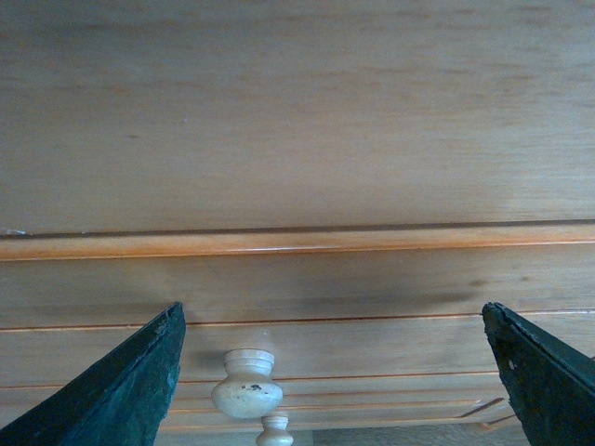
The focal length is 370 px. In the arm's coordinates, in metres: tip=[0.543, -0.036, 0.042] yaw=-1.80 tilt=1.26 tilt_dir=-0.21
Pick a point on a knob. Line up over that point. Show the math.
Knob: at (246, 382)
Spot straight below the gripper: (327, 310)
Offset right in the picture: about -0.027 m
Offset up in the picture: about -0.007 m
Picture right, in the arm's axes = (cos(yaw), sin(yaw)) = (cos(-1.80), sin(-1.80)) = (-0.227, -0.974)
Picture up, in the arm's axes = (-sin(yaw), cos(yaw)) = (0.974, -0.227)
Move = offset right * picture right + offset up * picture up = -0.027 * (-0.227, -0.974) + (-0.007) * (0.974, -0.227) = (-0.001, 0.028) m
New position = tip + move = (0.543, -0.036) + (-0.001, 0.028) = (0.542, -0.008) m
Length of the move = sqrt((-0.001)^2 + 0.028^2) = 0.028 m
Lined up before the move (within 0.02 m)? 0.028 >= 0.02, so no
